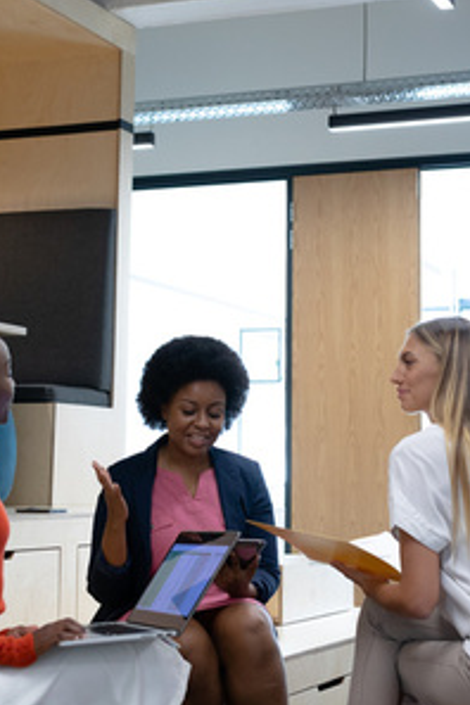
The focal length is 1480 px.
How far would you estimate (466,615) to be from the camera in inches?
122

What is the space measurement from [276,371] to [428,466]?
6.12 metres

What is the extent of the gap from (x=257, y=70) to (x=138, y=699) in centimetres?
625

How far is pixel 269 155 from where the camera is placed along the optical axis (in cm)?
914

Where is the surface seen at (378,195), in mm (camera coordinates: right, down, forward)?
(856, -936, 8809)

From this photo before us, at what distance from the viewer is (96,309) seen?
20.4 feet

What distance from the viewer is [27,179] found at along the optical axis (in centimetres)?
667

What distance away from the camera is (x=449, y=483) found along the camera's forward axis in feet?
10.2

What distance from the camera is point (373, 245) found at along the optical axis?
8793 mm

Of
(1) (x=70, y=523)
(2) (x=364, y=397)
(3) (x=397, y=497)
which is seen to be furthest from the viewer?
(2) (x=364, y=397)

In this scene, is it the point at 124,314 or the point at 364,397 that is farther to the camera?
the point at 364,397

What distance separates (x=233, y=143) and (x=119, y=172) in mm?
2860

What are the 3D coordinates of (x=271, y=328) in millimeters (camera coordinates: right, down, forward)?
(229, -151, 9273)

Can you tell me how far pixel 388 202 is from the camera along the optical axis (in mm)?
8789

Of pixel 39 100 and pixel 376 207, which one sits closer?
pixel 39 100

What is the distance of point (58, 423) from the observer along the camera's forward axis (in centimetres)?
577

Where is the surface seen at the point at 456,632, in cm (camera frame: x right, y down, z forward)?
(48, 60, 325)

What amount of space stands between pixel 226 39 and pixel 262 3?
7.81 ft

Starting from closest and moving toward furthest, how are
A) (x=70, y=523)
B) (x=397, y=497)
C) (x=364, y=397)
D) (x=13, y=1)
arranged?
(x=397, y=497) < (x=70, y=523) < (x=13, y=1) < (x=364, y=397)

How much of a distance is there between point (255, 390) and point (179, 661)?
20.1ft

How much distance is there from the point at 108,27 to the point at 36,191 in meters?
0.80

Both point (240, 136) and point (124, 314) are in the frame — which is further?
point (240, 136)

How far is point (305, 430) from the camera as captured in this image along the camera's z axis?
8874mm
